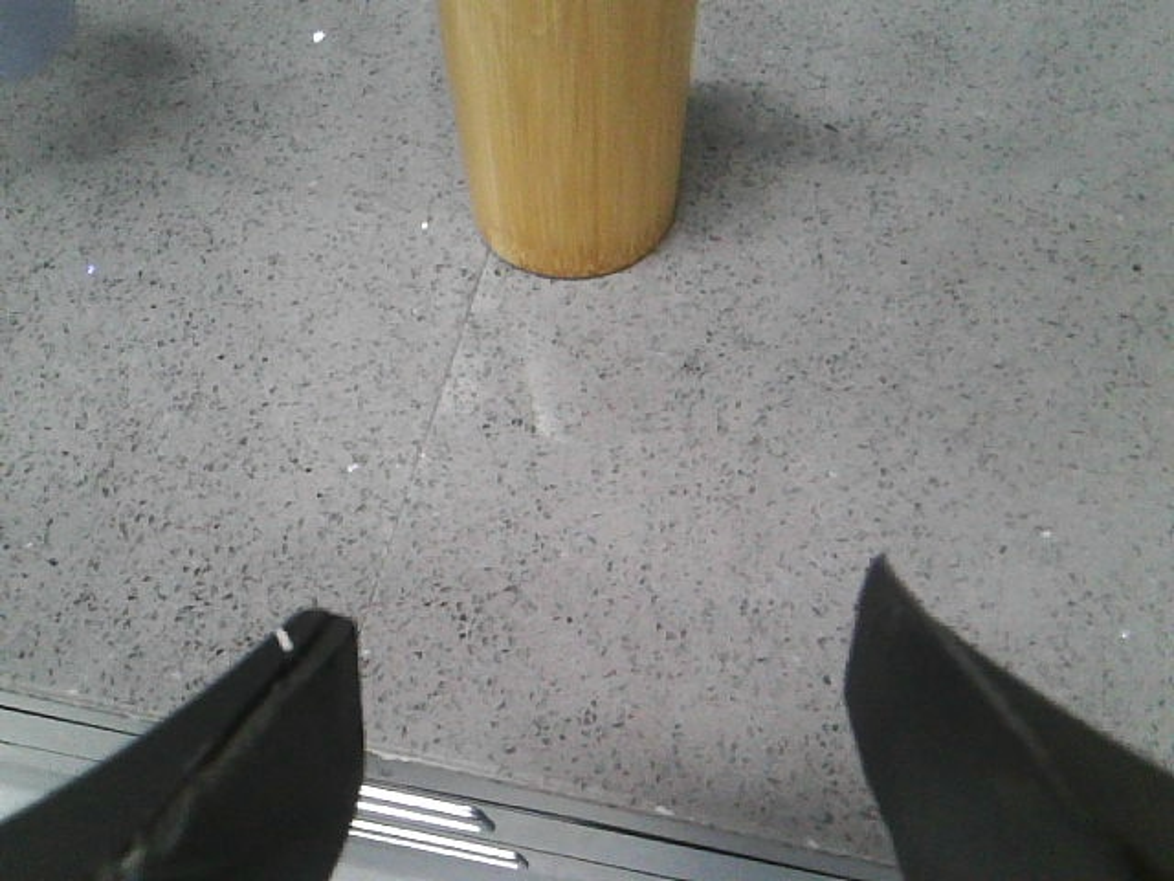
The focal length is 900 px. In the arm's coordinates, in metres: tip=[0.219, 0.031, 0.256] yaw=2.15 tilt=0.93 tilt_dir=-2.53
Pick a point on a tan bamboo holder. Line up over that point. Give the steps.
Tan bamboo holder: pixel (569, 87)
Where the gripper would land: (628, 843)
Error right in the image ~ -0.008 m
Error up in the image ~ 0.188 m
Image right, in the arm's axes = (cos(yaw), sin(yaw)) = (cos(2.15), sin(2.15)) = (-0.547, 0.837)
Image up, in the arm's axes = (-sin(yaw), cos(yaw)) = (-0.837, -0.547)
Move = error right * image right + error up * image up = -0.008 * (-0.547, 0.837) + 0.188 * (-0.837, -0.547) = (-0.153, -0.110) m
Target = tip + move = (0.219, 0.031) + (-0.153, -0.110) = (0.066, -0.079) m
Distance to move = sqrt((-0.153)**2 + (-0.110)**2) = 0.188 m
Lined up already (within 0.02 m)? 0.188 >= 0.02, so no
